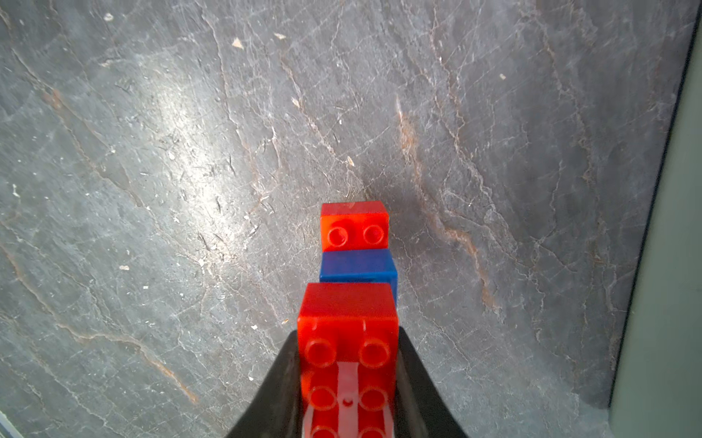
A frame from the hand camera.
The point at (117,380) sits 20.8 cm from the camera.
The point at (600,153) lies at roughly 16.7 cm from the camera.
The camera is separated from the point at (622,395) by 22.5 cm.
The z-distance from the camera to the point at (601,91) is 15.5 cm.
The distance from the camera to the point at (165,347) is 20.0 cm.
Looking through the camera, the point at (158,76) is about 14.1 cm away.
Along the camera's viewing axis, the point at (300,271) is 18.4 cm out.
